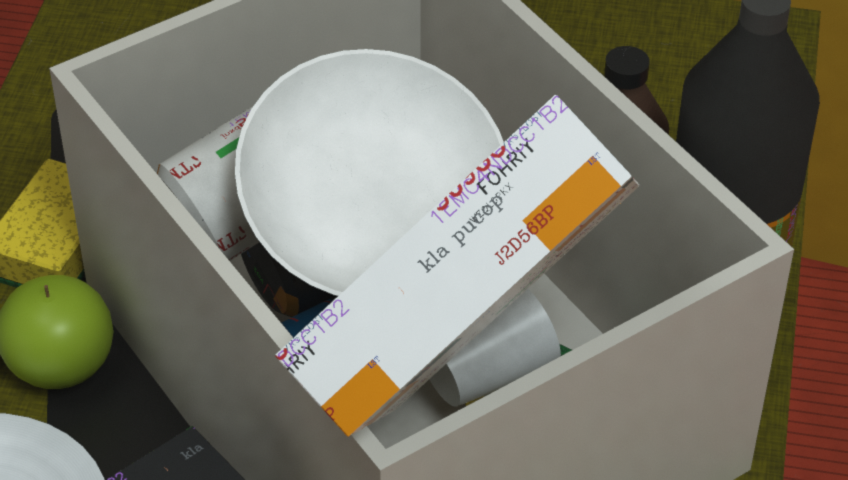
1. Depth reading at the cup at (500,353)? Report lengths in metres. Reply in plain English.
Looks like 1.35 meters.
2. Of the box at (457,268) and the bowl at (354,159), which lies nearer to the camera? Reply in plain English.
The closer one is the box.
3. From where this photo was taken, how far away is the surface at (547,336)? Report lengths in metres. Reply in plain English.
Approximately 1.36 meters.
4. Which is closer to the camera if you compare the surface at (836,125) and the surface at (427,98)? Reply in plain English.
Should be the surface at (427,98).
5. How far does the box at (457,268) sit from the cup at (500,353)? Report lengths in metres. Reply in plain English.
About 0.28 meters, straight-line.
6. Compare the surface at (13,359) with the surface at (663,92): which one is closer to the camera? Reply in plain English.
The surface at (13,359), it seems.
